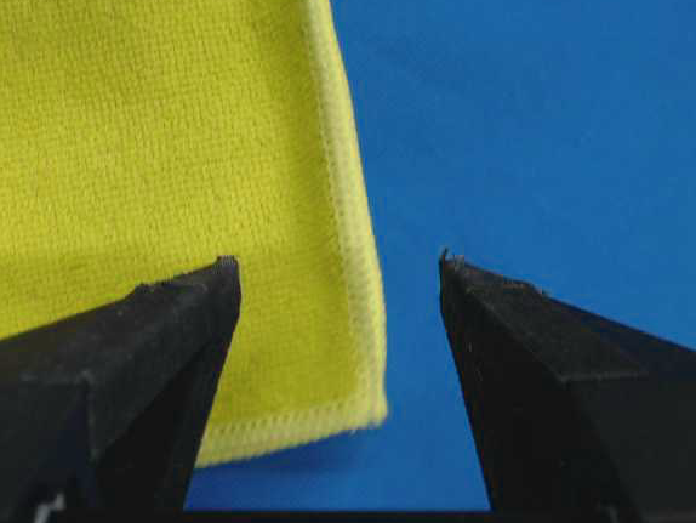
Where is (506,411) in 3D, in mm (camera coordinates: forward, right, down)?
(130, 26, 25)

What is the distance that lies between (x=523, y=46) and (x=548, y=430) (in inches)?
4.81

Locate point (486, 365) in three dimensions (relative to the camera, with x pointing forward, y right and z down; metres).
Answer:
(0.134, 0.024, 0.018)

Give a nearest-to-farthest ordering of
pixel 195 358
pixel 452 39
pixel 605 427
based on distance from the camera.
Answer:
pixel 605 427 < pixel 195 358 < pixel 452 39

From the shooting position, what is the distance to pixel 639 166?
20.0 cm

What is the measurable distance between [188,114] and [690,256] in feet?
0.43

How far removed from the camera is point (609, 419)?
0.09 metres

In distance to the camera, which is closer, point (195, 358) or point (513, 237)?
point (195, 358)

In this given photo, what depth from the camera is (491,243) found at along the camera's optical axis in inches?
7.67

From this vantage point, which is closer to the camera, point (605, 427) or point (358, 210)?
point (605, 427)

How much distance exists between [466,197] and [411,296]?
0.03 m

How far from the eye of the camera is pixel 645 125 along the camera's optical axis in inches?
7.92

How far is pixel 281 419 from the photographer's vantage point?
0.18 metres

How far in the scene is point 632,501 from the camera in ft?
0.27

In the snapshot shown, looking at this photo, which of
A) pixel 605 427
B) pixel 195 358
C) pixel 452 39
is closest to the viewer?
pixel 605 427

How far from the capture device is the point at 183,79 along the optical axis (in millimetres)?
185

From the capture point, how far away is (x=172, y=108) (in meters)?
0.18

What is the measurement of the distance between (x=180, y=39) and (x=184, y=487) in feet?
0.35

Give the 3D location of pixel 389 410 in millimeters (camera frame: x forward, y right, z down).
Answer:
(188, 10, 36)

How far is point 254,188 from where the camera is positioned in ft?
0.61

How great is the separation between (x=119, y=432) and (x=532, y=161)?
0.13m

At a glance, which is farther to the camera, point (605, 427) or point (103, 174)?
point (103, 174)

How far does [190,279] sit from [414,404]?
7.2 centimetres
